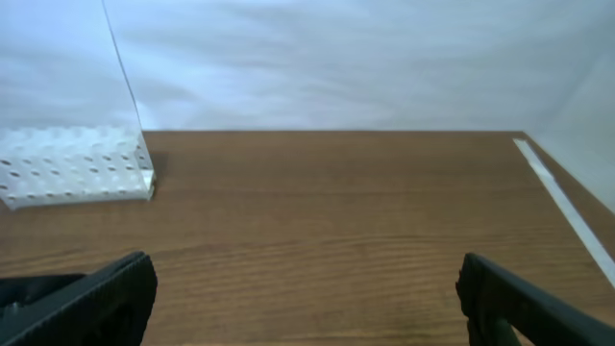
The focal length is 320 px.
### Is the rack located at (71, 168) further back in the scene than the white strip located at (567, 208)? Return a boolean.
False

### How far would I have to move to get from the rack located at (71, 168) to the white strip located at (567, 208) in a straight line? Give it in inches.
28.7

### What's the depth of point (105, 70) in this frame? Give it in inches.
19.7

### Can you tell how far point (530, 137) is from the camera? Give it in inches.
25.8

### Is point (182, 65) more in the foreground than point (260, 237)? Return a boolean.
False

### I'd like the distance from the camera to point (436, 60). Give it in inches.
21.3

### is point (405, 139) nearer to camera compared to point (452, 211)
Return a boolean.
False

